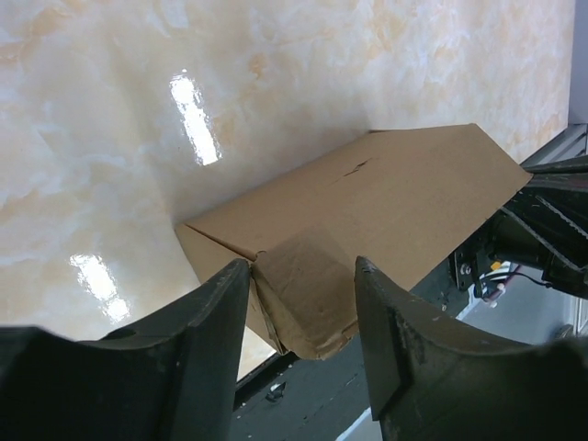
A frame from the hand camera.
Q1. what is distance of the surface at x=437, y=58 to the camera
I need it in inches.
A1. 13.3 in, roughly.

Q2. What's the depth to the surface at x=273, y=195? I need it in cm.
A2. Roughly 22.1 cm from the viewpoint.

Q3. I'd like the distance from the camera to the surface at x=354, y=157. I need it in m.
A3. 0.243 m or so.

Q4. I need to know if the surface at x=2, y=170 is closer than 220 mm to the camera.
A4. Yes.

